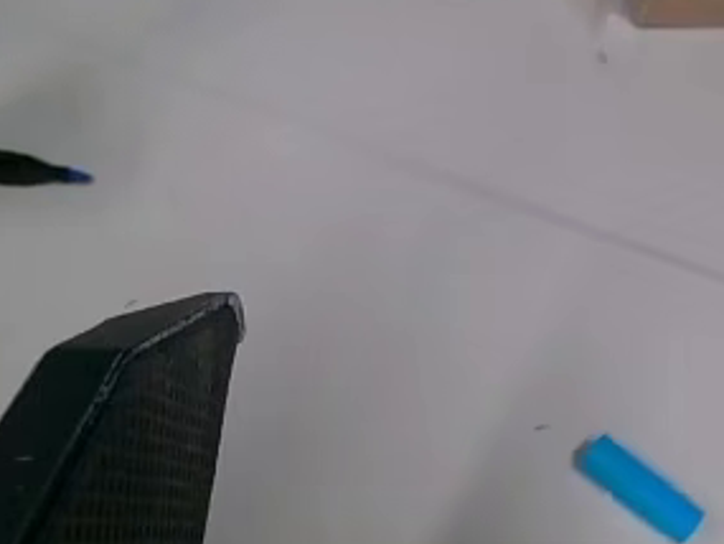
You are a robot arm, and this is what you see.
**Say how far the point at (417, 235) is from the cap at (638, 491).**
Around 4.6 in, point to point.

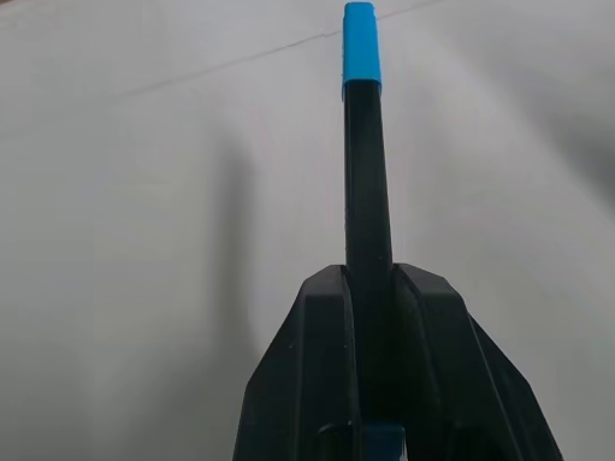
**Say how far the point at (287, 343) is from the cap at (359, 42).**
Around 3.2 in, point to point.

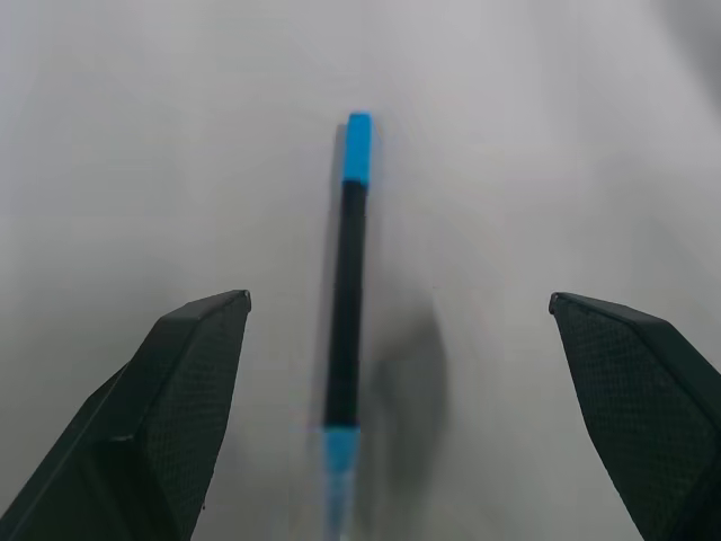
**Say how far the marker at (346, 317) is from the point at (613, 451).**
Around 2.8 in, point to point.

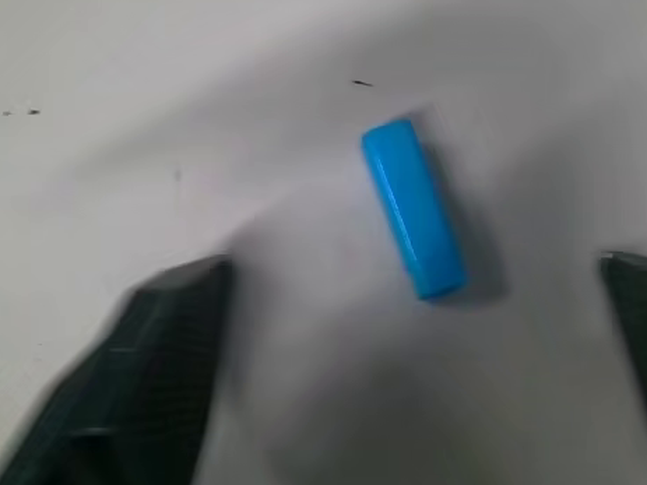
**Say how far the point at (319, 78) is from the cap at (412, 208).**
Around 1.5 in, point to point.

